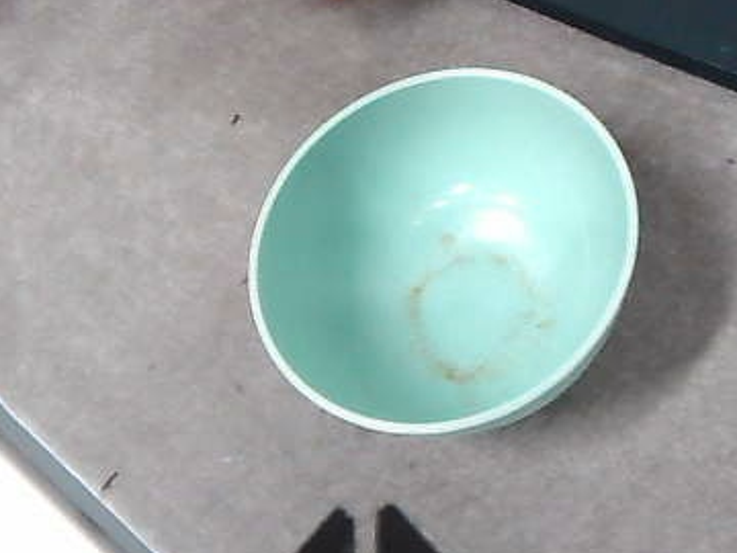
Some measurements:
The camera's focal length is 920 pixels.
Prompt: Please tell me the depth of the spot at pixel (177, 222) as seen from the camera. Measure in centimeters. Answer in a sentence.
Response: In camera coordinates, the spot at pixel (177, 222) has a depth of 38.5 centimeters.

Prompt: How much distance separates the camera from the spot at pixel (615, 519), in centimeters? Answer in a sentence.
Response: The spot at pixel (615, 519) is at a depth of 28.1 centimeters.

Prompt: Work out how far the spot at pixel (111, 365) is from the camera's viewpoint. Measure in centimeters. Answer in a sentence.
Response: The spot at pixel (111, 365) is at a depth of 36.6 centimeters.

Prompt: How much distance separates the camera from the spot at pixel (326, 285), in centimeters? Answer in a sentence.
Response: From the lens, the spot at pixel (326, 285) is about 31.8 centimeters away.

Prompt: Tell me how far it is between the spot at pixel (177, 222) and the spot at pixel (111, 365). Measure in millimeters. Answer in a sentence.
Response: The 3D distance between the spot at pixel (177, 222) and the spot at pixel (111, 365) comes to 65 millimeters.

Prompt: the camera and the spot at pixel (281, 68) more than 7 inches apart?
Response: Yep.

